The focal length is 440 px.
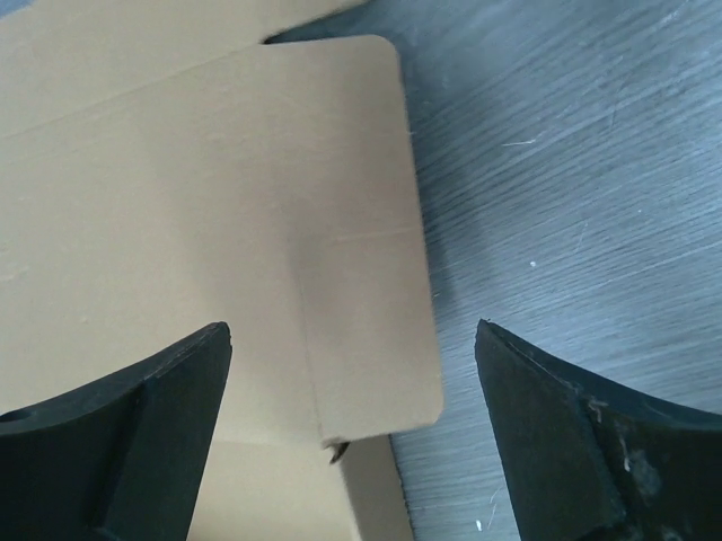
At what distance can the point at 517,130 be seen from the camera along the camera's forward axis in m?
0.18

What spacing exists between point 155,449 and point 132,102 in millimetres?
191

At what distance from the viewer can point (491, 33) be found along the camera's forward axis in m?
0.17

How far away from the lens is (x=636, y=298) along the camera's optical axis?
18.7cm

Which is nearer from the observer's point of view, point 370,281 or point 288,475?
point 370,281

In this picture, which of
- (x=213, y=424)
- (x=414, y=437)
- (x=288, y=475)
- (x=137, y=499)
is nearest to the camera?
(x=137, y=499)

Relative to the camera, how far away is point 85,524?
2.88 inches

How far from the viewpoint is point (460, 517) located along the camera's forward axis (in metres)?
0.27

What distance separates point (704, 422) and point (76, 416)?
9.8cm

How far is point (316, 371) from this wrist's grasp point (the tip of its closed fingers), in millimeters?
53

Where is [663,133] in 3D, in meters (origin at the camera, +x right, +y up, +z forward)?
(0.114, 0.053, 0.162)

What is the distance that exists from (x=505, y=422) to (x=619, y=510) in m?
0.05

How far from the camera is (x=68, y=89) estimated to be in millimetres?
240

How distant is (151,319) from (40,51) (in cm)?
16.5

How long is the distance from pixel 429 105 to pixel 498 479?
20.4cm

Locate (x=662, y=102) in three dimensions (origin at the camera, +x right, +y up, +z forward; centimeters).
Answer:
(11.1, 6.3, 15.8)

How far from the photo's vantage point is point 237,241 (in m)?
0.20

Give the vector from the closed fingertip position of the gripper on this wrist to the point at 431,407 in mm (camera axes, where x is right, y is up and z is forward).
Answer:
(34, -36, 33)

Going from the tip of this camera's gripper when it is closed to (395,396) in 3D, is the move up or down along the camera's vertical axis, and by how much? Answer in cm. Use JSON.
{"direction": "down", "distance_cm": 3.3}

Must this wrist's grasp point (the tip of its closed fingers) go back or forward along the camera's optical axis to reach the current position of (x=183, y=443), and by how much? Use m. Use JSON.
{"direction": "back", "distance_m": 0.040}

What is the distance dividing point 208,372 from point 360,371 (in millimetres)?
76

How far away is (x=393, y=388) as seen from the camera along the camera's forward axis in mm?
185

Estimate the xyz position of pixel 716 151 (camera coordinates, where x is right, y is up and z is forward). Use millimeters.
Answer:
(131, 45, 158)

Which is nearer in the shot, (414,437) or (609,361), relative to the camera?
(609,361)

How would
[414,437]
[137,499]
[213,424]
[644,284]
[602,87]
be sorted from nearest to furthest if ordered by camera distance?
1. [137,499]
2. [213,424]
3. [602,87]
4. [644,284]
5. [414,437]

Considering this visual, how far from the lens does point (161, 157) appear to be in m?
0.21

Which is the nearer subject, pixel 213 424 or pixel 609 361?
pixel 213 424
